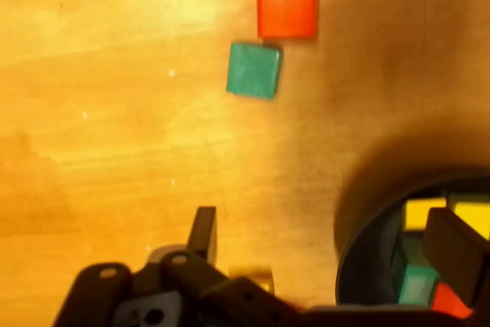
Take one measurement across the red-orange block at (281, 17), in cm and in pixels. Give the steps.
Physical span ≈ 3.8 cm
Opposite edges: (257, 17), (317, 17)
Apparent span = 317 - 257 = 60 px
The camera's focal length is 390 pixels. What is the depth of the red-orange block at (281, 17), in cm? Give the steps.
Distance from the camera = focal length * physical span / apparent span = 390 * 3.8 / 60 = 24.7 cm
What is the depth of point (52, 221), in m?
0.36
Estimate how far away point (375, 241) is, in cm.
31.6
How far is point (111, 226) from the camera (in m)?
0.36
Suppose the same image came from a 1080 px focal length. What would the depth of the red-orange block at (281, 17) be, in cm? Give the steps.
Distance from the camera = focal length * physical span / apparent span = 1080 * 3.8 / 60 = 68.4 cm
